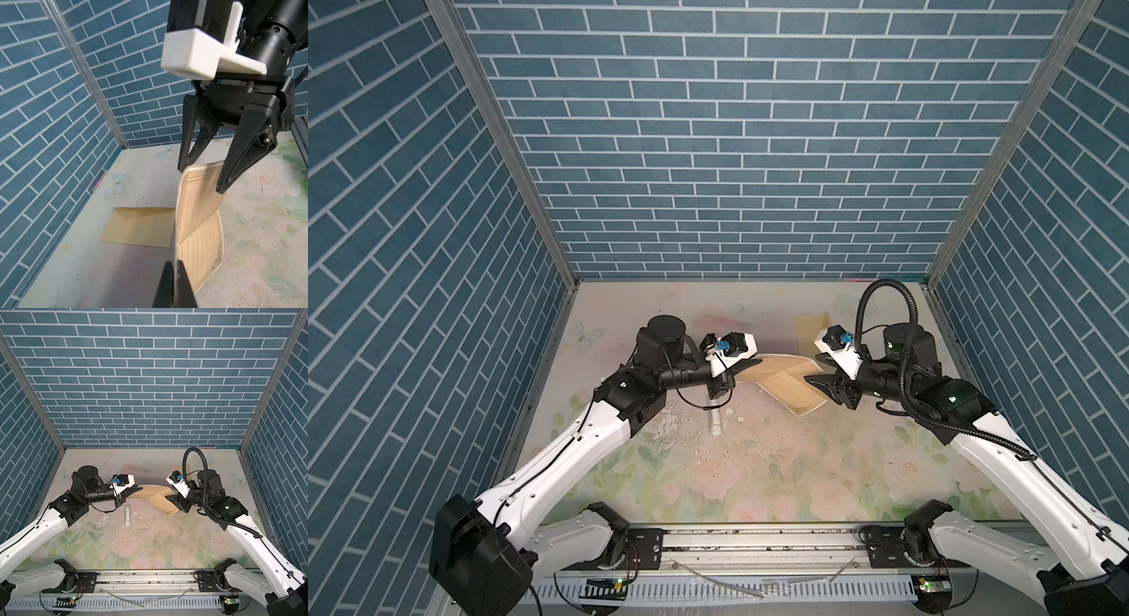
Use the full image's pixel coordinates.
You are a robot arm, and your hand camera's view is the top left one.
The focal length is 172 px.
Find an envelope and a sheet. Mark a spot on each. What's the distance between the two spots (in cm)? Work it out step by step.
Envelope: pixel (140, 226), depth ≈ 49.4 cm
Sheet: pixel (199, 207), depth ≈ 20.5 cm
Difference in the image plane ≈ 16.5 cm
Depth difference = 49.4 - 20.5 = 28.9 cm
Distance = √(difference in the image plane² + depth difference²) = √(16.5² + 28.9²) = 33.3 cm
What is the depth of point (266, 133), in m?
0.167
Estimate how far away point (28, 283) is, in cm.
49.0
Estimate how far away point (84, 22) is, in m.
0.587
